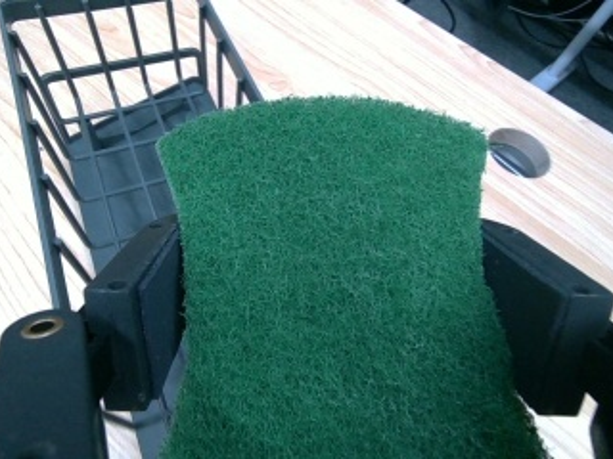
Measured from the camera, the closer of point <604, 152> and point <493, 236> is point <493, 236>.
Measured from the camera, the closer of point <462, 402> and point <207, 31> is point <462, 402>.
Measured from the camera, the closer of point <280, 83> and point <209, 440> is point <209, 440>.
